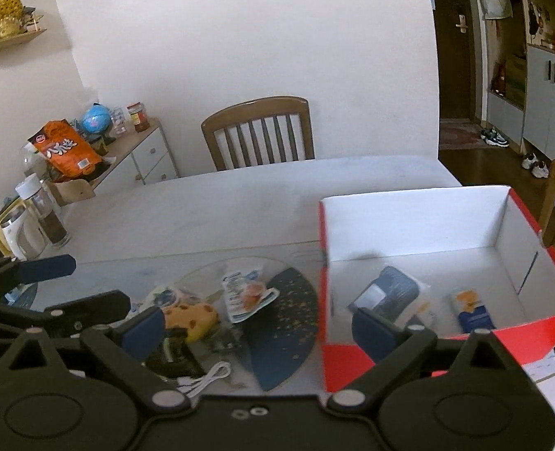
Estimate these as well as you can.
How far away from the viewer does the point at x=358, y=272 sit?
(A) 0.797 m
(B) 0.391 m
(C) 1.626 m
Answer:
B
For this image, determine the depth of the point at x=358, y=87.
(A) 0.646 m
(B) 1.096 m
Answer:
B
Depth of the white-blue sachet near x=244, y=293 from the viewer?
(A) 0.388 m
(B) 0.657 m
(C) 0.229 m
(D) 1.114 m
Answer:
A
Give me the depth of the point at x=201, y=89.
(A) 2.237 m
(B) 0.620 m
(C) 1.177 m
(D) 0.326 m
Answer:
C
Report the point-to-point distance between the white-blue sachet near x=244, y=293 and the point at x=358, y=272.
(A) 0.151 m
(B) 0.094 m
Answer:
A
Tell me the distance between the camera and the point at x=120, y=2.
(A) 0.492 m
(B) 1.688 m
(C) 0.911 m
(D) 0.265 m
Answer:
C
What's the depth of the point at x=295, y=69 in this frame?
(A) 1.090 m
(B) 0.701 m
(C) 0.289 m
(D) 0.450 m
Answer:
A
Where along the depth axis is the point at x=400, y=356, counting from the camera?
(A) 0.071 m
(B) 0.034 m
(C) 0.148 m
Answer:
A
